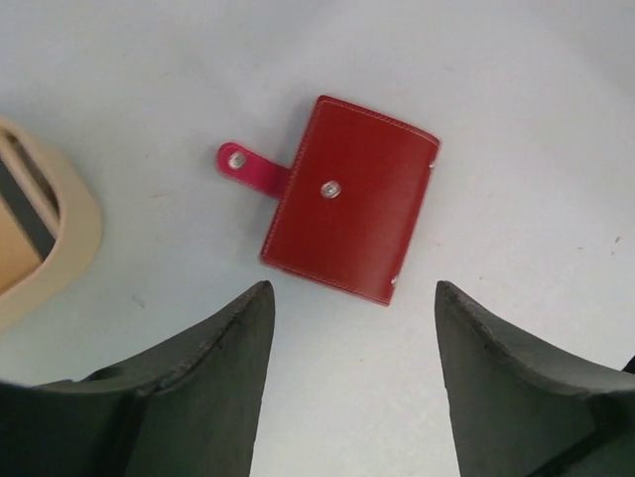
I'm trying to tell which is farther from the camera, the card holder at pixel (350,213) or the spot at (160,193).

The spot at (160,193)

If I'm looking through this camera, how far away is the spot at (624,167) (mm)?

About 255 millimeters

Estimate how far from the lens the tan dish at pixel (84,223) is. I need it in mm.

About 251 millimeters

